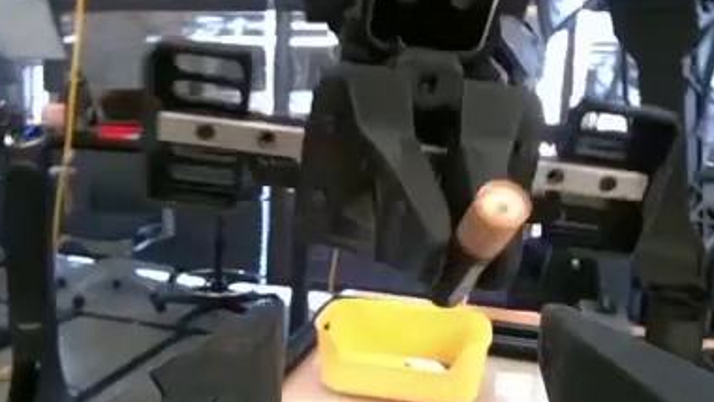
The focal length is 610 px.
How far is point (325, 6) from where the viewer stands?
0.268m

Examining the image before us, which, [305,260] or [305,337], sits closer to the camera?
[305,337]

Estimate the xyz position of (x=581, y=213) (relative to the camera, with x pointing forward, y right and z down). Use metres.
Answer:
(0.229, 0.084, 0.005)

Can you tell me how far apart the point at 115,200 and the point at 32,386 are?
138.9 cm

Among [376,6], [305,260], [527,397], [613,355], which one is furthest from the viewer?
[305,260]

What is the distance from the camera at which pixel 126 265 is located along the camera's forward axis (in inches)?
130.15

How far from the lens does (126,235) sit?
10.425ft

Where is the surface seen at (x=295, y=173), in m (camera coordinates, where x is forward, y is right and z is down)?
(0.205, -0.021, -0.009)

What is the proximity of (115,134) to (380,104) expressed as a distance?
2117mm

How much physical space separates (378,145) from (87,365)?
8.340 feet

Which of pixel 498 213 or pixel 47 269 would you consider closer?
pixel 498 213

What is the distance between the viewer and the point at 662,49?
49.4 cm

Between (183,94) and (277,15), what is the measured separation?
3.005m

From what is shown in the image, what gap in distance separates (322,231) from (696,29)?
428 mm

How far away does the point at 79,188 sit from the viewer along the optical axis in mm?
3172

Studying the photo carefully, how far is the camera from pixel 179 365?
75 mm

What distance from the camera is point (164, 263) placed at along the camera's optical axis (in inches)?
127.60

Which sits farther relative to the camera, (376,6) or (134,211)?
(134,211)

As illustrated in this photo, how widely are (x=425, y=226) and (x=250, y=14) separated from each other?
315.3 cm

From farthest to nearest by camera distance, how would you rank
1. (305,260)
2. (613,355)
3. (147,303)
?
(147,303)
(305,260)
(613,355)

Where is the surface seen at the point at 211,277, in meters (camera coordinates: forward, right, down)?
(3.116, -0.751, 0.392)

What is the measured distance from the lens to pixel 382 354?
59.3 cm

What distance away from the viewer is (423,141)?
208mm
